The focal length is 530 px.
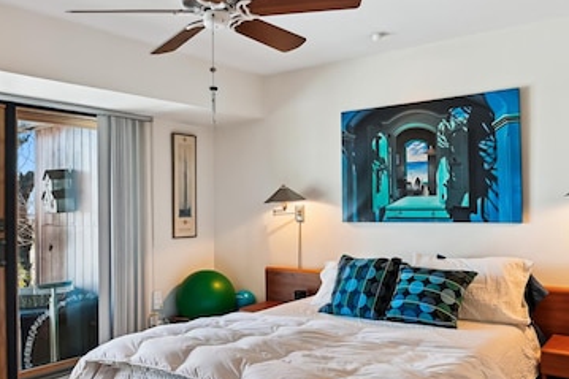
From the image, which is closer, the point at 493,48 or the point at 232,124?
the point at 493,48

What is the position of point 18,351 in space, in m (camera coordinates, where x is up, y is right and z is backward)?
(-1.23, -2.03, -3.81)

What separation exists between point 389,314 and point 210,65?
8.28 feet

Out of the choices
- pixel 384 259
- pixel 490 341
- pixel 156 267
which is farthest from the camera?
pixel 156 267

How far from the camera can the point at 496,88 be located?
3966 mm

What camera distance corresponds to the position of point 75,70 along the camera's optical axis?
3.53 meters

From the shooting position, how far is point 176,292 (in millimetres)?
4881

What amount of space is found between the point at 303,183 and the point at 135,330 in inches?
77.7

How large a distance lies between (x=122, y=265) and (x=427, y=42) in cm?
299

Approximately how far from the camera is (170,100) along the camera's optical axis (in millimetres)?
4179

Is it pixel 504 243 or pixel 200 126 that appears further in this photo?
pixel 200 126

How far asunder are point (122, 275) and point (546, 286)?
126 inches

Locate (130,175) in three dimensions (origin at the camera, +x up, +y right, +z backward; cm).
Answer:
(12, -133, -450)

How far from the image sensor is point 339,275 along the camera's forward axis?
12.5ft

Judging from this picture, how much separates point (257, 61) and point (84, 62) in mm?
1500

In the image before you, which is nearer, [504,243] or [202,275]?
[504,243]

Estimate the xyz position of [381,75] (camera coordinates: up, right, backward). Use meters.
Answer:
(0.90, 0.76, -4.44)

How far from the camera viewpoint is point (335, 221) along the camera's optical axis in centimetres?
462

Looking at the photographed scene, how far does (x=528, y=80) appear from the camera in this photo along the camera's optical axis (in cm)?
387

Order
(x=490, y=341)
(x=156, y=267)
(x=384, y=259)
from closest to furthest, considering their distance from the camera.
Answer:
(x=490, y=341), (x=384, y=259), (x=156, y=267)

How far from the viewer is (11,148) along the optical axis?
3866 millimetres

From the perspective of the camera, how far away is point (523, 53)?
3.88 meters

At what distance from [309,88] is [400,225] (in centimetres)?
146
